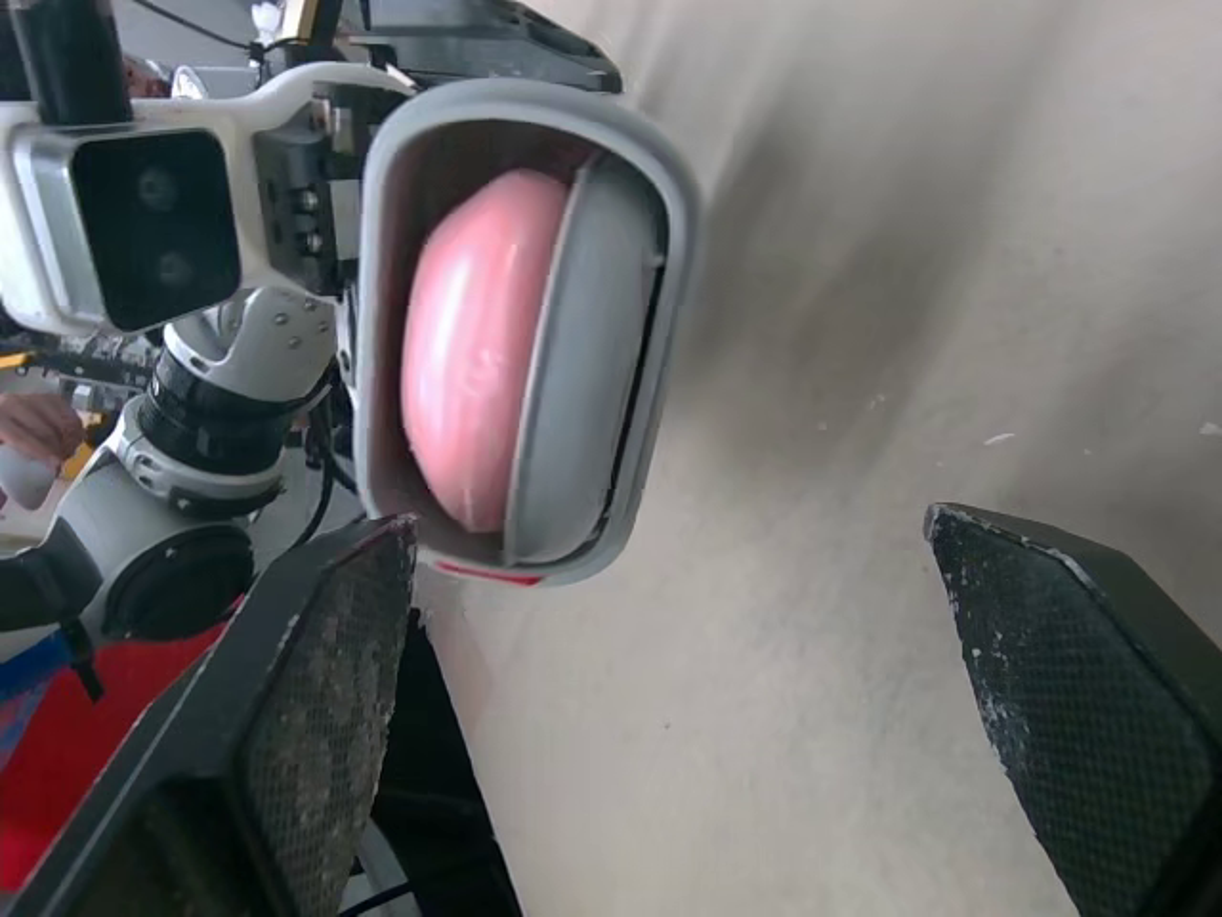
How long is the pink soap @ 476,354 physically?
I make the pink soap @ 476,354 about 4.3 centimeters.
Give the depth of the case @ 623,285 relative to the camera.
8.9 centimeters from the camera.
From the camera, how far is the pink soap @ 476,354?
That's 8.9 centimeters.
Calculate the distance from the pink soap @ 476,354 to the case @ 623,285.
Estimated: 1.9 centimeters.
